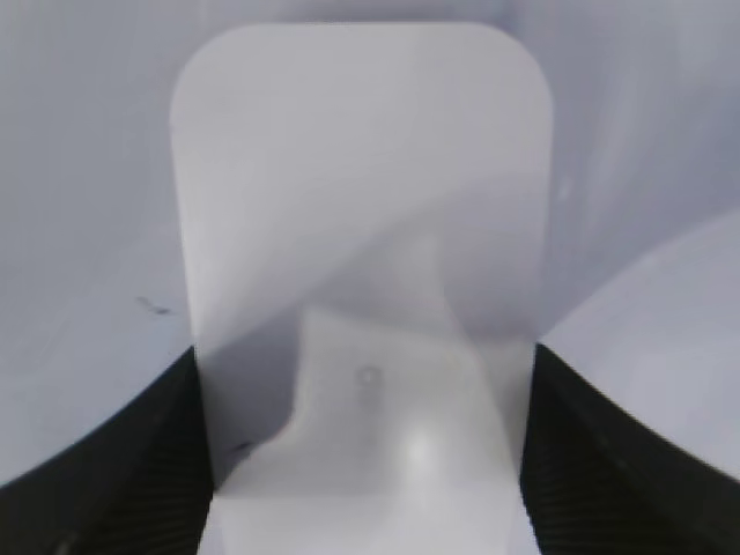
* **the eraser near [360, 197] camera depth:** 10.0 cm
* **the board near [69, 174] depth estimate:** 13.7 cm
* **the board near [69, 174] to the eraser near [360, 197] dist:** 8.0 cm
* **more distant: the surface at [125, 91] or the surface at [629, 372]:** The surface at [629, 372]
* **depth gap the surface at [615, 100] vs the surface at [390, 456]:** 2.3 cm
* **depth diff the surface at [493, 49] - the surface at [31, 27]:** -3.2 cm
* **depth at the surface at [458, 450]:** 11.2 cm
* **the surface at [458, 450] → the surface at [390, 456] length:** 1.4 cm
